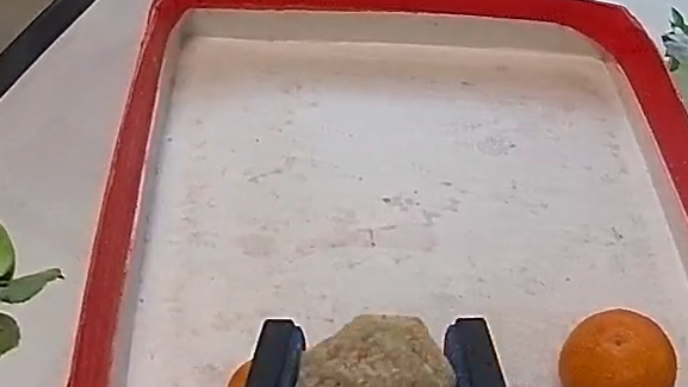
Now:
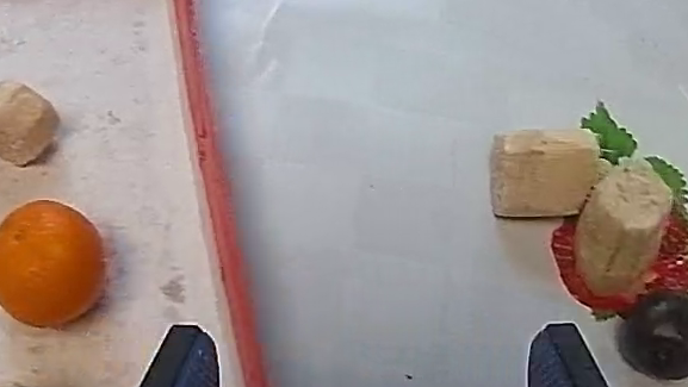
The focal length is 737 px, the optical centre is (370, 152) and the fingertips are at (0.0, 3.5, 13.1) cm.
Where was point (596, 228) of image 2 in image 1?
out of view
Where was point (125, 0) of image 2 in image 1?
[596, 120]
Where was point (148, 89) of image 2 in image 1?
[638, 210]
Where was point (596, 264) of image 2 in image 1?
out of view
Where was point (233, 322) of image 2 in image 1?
out of view
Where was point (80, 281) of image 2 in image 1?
[666, 386]
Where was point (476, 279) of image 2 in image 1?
out of view
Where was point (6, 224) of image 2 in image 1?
[593, 328]
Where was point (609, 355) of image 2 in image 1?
out of view
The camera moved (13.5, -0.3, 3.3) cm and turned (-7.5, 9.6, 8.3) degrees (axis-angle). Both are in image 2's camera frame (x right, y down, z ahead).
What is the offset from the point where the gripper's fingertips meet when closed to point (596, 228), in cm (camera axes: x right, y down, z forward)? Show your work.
In image 1: out of view, so can't triangulate
Depth by eye ~ 21.2 cm
Right of the camera ~ 6.7 cm
Down from the camera ~ 2.3 cm
Offset = (right, down, depth) - fingertips = (6.7, 2.3, 21.2) - (0.0, 3.5, 13.1) = (6.7, -1.2, 8.1) cm
Would the fingertips close on that exact spot? no
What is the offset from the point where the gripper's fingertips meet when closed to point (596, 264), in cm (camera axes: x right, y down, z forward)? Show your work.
In image 1: out of view, so can't triangulate
Depth by eye ~ 21.7 cm
Right of the camera ~ 6.9 cm
Down from the camera ~ 3.5 cm
Offset = (right, down, depth) - fingertips = (6.9, 3.5, 21.7) - (0.0, 3.5, 13.1) = (6.9, 0.0, 8.6) cm
Would the fingertips close on that exact spot? no
